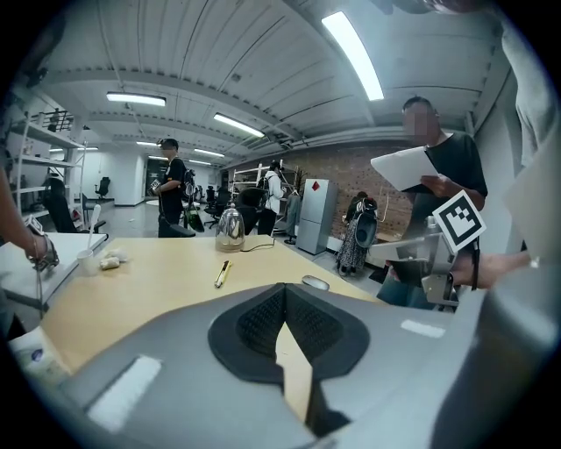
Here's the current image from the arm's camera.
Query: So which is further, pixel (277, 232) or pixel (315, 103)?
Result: Pixel (277, 232).
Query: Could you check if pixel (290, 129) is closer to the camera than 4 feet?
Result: No.
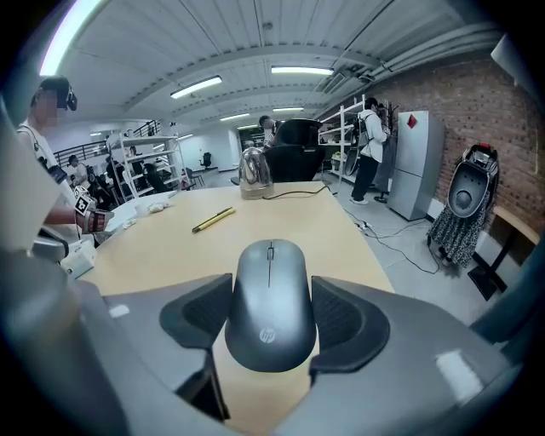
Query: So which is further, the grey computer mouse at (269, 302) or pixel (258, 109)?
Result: Pixel (258, 109).
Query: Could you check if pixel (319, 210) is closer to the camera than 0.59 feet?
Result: No.
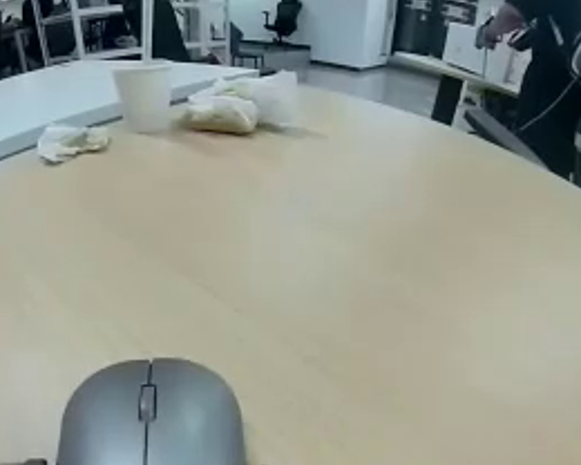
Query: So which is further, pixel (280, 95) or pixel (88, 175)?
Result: Pixel (280, 95).
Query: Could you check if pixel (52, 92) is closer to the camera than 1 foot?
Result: No.
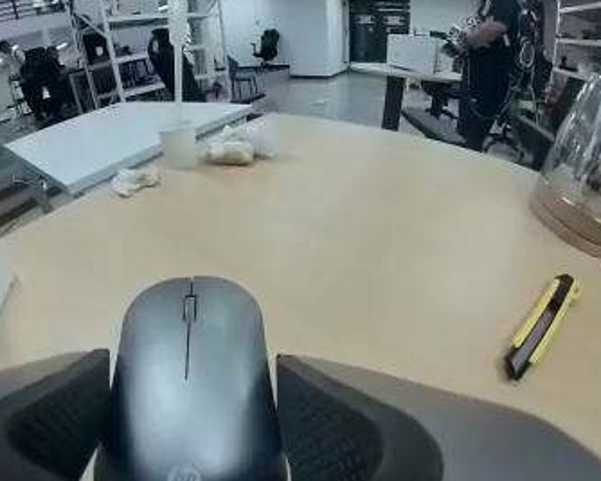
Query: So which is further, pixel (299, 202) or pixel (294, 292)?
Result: Pixel (299, 202).
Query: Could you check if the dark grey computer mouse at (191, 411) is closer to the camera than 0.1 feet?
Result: No.
